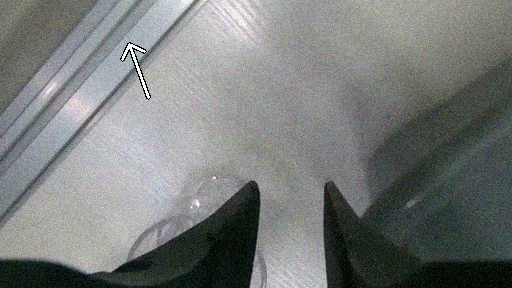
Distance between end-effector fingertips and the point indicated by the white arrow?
Looks like 8.2 in.
